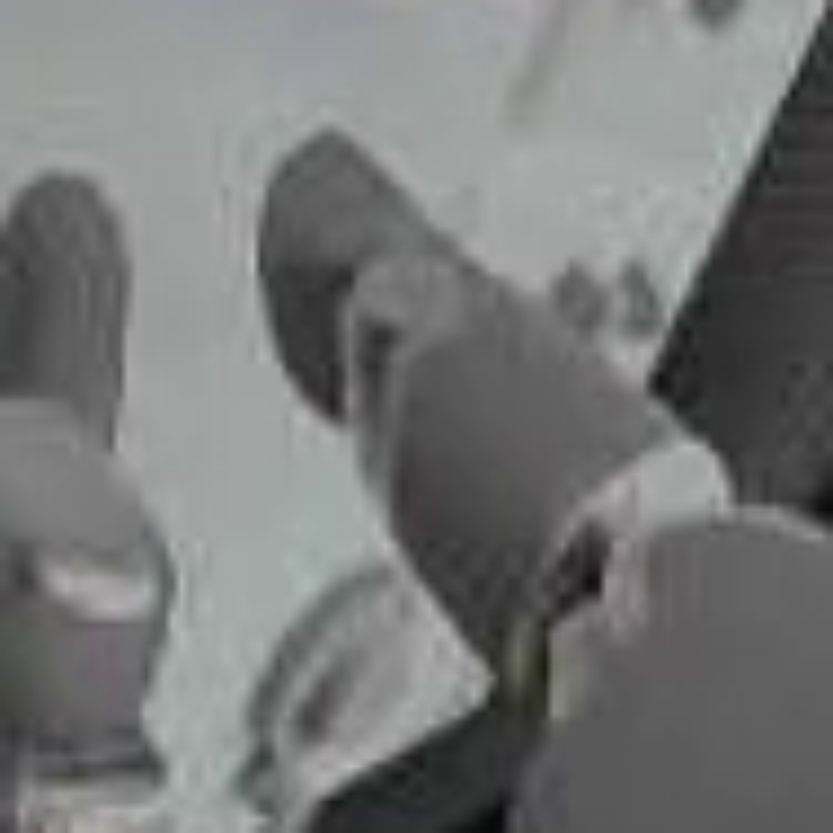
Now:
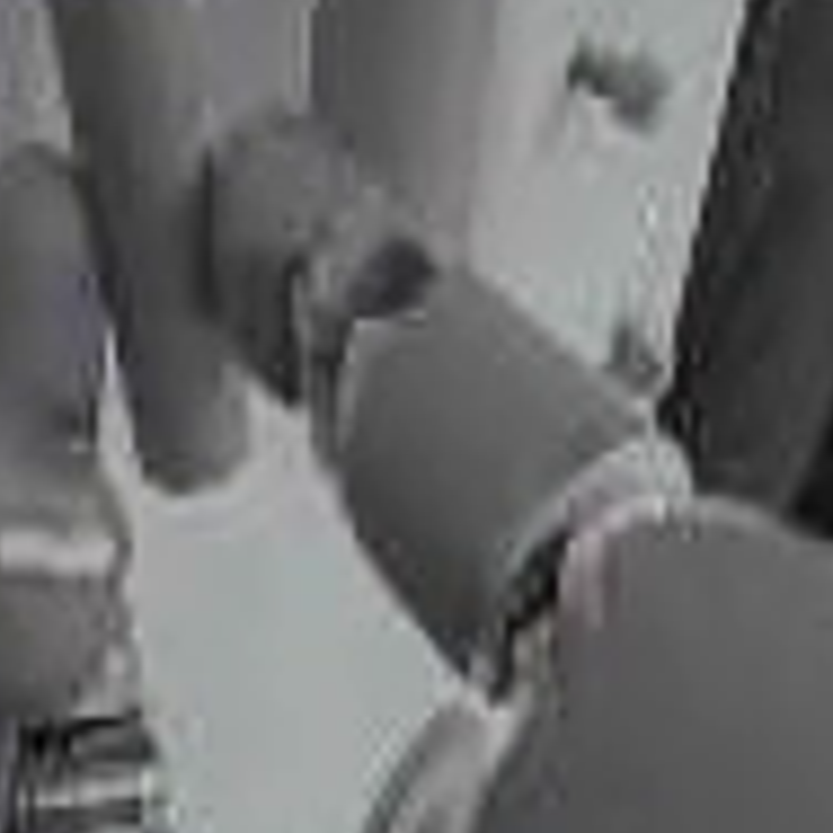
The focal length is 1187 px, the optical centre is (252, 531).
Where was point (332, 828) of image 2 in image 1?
[259, 614]
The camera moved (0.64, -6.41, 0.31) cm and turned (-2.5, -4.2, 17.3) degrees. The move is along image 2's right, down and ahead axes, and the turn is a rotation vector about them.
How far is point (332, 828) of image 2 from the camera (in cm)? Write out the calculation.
Same point in image 1: (259, 614)
Lens distortion: too large to triangulate
Estimated depth ~ 31.1 cm
